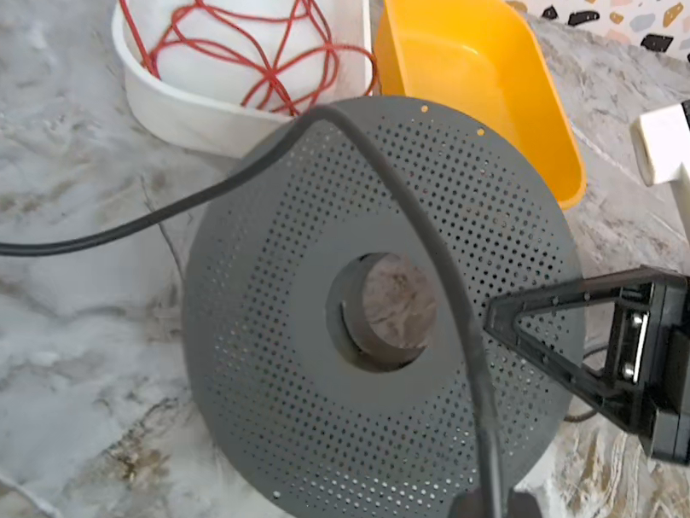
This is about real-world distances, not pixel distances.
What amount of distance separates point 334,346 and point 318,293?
0.080ft

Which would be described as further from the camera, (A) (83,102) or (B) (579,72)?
(B) (579,72)

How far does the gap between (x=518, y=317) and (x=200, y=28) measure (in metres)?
0.36

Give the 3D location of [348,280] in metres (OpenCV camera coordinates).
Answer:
(0.005, 0.009, 0.297)

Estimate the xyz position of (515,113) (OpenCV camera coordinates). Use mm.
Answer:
(172, -137, 556)

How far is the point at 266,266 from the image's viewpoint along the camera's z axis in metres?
0.29

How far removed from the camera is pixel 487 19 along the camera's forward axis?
1.840 ft

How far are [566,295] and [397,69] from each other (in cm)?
27.1

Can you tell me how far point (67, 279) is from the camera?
38.2cm

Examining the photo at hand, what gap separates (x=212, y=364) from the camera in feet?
0.99

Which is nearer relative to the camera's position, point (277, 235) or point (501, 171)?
point (501, 171)

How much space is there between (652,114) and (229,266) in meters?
0.21

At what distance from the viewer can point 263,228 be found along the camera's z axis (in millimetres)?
293

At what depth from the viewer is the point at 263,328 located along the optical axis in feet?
0.97

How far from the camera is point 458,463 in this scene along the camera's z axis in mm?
267

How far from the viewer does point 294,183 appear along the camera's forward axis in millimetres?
286

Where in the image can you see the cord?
[457,304]

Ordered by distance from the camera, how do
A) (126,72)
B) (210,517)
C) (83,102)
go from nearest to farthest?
(210,517) < (126,72) < (83,102)
